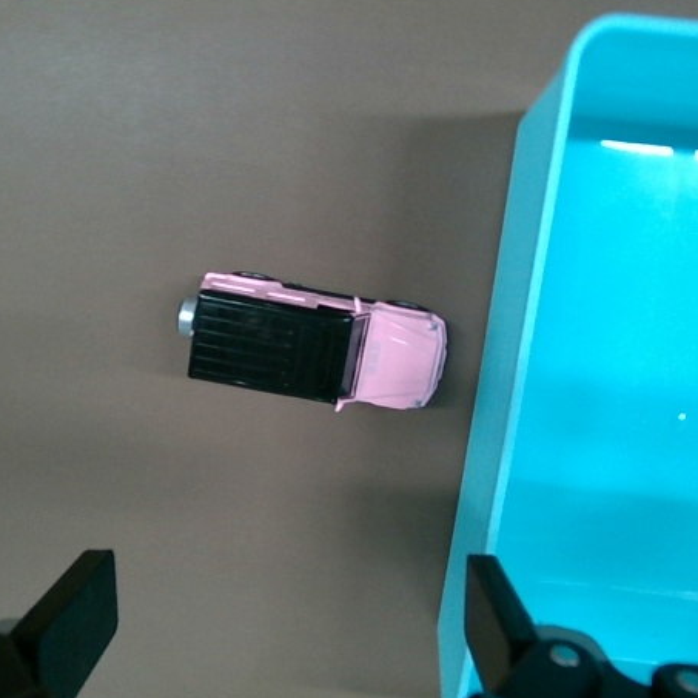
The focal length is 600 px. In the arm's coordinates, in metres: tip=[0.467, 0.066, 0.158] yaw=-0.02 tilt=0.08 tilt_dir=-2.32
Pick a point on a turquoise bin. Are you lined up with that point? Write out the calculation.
Turquoise bin: at (644, 481)
Where the gripper would land: (327, 408)
Offset right in the image ≈ 0.173 m
Offset up in the image ≈ -0.041 m
Image right, in the arm's axes = (cos(yaw), sin(yaw)) = (cos(-0.02), sin(-0.02)) = (1.000, -0.020)
Image up, in the arm's axes = (-sin(yaw), cos(yaw)) = (0.020, 1.000)
Move = offset right × image right + offset up × image up = 0.173 × (1.000, -0.020) + (-0.041) × (0.020, 1.000) = (0.172, -0.044) m
Target = tip + move = (0.467, 0.066) + (0.172, -0.044) = (0.639, 0.022) m
Distance to move = √(0.172² + (-0.044)²) = 0.178 m
Lined up (within 0.02 m)? 0.178 ≥ 0.02, so no
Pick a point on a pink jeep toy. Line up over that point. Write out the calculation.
Pink jeep toy: at (267, 335)
Where the gripper would land: (327, 408)
Offset right in the image ≈ -0.025 m
Offset up in the image ≈ 0.047 m
Image right, in the arm's axes = (cos(yaw), sin(yaw)) = (cos(-0.02), sin(-0.02)) = (1.000, -0.020)
Image up, in the arm's axes = (-sin(yaw), cos(yaw)) = (0.020, 1.000)
Move = offset right × image right + offset up × image up = -0.025 × (1.000, -0.020) + 0.047 × (0.020, 1.000) = (-0.024, 0.048) m
Target = tip + move = (0.467, 0.066) + (-0.024, 0.048) = (0.443, 0.114) m
Distance to move = √((-0.024)² + 0.048²) = 0.054 m
Already lined up (within 0.02 m)? 0.054 ≥ 0.02, so no
